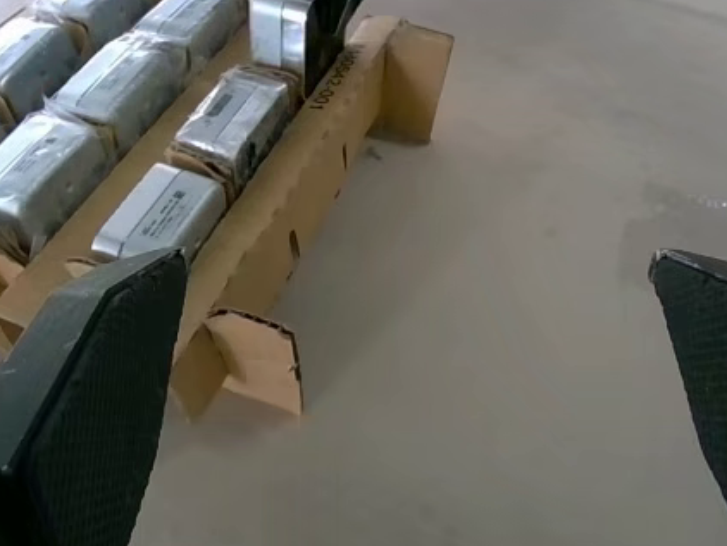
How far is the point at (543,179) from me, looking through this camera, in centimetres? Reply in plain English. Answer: 27.2 centimetres or so.
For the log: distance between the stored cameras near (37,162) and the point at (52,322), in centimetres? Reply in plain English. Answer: Around 15.3 centimetres, point to point.
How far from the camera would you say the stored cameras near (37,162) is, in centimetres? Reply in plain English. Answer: About 20.4 centimetres from the camera.
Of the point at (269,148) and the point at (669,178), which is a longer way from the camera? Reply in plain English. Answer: Probably the point at (669,178).
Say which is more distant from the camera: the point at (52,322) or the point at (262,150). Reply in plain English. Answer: My answer is the point at (262,150).
